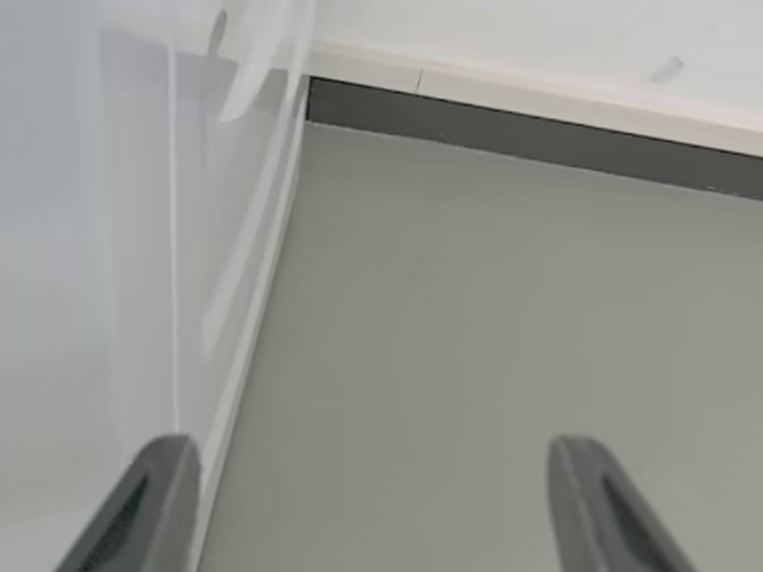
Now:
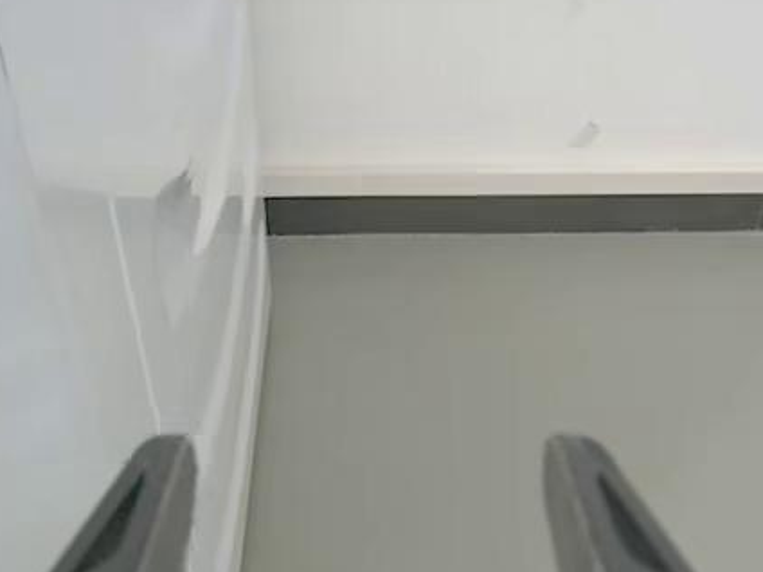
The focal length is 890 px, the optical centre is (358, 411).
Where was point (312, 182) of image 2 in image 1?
[363, 68]
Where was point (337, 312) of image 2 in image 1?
[364, 215]
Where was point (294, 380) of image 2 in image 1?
[307, 280]
